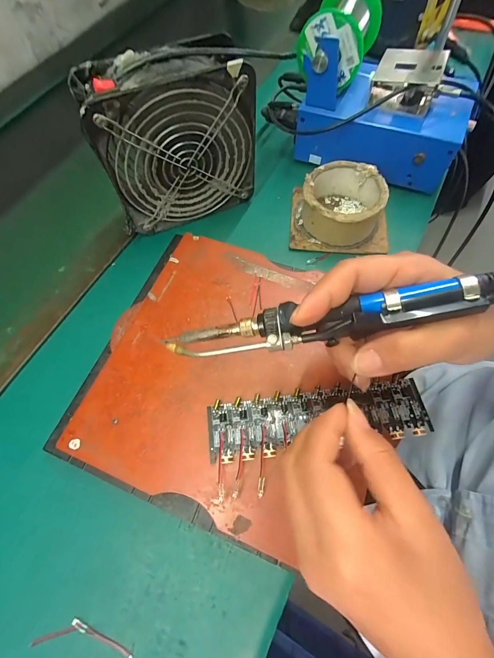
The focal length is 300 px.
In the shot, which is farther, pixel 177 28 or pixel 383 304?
pixel 177 28

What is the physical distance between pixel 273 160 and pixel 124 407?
0.37 metres

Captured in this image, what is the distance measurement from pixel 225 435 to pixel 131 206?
253 millimetres

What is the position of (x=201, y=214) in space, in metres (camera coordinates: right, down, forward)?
(-0.055, -0.140, 0.372)

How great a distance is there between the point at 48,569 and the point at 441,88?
1.889ft

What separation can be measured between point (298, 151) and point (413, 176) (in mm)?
144

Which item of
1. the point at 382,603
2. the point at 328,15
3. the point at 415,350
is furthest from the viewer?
the point at 328,15

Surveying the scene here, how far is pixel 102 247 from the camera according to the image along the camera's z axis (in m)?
0.36

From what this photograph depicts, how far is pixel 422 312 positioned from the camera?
6.38 inches

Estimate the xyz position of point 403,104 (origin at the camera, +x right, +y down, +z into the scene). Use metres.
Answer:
(0.175, -0.252, 0.342)

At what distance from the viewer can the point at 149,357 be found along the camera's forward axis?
0.27 m

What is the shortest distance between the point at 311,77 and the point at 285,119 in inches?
2.59

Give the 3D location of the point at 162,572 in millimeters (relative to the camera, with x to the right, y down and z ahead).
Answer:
(-64, 185, 231)

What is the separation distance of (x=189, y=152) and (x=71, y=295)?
0.644 feet

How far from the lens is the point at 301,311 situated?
164 millimetres

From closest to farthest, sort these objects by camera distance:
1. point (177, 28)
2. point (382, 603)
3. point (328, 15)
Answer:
point (382, 603), point (328, 15), point (177, 28)

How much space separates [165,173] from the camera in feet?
1.00

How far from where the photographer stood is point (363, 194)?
362 mm

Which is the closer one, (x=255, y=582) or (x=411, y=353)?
(x=411, y=353)

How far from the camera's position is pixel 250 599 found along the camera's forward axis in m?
0.22

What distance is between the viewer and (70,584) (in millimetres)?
231

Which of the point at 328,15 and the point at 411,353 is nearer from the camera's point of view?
the point at 411,353

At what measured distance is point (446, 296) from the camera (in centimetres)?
16.1
